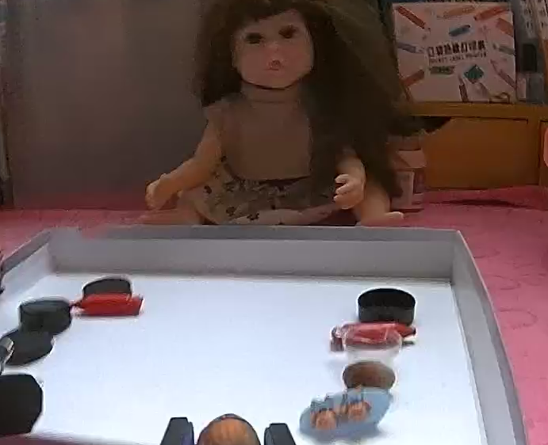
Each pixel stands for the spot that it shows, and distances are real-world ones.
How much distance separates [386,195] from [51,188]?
34.6 cm

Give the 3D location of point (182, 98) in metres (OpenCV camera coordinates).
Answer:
(-0.090, -0.125, 0.579)

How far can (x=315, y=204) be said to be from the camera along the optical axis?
1.601 ft

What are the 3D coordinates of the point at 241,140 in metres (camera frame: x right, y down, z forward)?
(-0.028, -0.071, 0.509)

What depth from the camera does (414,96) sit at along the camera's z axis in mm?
546

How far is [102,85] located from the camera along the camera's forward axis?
0.590 meters

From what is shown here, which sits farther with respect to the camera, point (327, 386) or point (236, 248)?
point (236, 248)

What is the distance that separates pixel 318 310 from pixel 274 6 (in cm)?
24.3

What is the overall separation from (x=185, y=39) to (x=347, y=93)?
0.189 m

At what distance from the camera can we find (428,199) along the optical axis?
0.545 m

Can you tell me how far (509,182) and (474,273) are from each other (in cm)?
25.9

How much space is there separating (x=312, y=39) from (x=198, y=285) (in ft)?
0.737

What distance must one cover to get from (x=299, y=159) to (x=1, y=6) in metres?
0.377

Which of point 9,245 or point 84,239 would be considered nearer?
point 84,239

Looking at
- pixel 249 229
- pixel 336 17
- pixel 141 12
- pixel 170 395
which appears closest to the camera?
pixel 170 395

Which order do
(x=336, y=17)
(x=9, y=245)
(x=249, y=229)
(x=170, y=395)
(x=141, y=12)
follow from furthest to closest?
(x=141, y=12), (x=9, y=245), (x=336, y=17), (x=249, y=229), (x=170, y=395)

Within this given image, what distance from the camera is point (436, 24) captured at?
524 millimetres

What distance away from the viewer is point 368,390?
248mm

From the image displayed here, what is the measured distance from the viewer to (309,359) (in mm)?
303

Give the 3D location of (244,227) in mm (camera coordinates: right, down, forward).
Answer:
(-20, 3, 404)

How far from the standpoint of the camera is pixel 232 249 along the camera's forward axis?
1.328 feet

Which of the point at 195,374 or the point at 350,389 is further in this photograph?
the point at 195,374

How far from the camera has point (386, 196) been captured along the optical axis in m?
0.485
